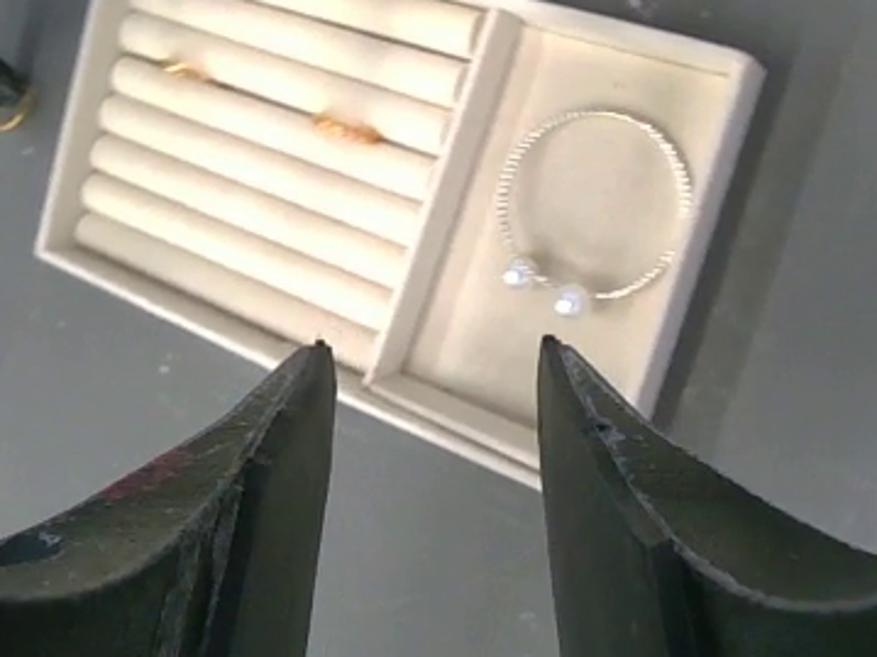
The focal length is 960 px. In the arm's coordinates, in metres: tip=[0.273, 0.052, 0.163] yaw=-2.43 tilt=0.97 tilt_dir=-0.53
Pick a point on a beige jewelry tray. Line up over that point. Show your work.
Beige jewelry tray: pixel (272, 235)
Going straight down, the gripper lands at: (648, 318)
Offset right in the picture: about -0.128 m
Offset up in the picture: about 0.025 m
Picture right, in the arm's axes = (cos(yaw), sin(yaw)) = (cos(-2.43), sin(-2.43)) = (-0.757, -0.653)
Picture up, in the arm's axes = (-sin(yaw), cos(yaw)) = (0.653, -0.757)
Move = offset right * picture right + offset up * picture up = -0.128 * (-0.757, -0.653) + 0.025 * (0.653, -0.757) = (0.113, 0.065) m
Target = tip + move = (0.273, 0.052) + (0.113, 0.065) = (0.386, 0.117) m
Distance to move = sqrt(0.113^2 + 0.065^2) = 0.130 m
Lined up to begin with (within 0.02 m)? 0.130 >= 0.02, so no
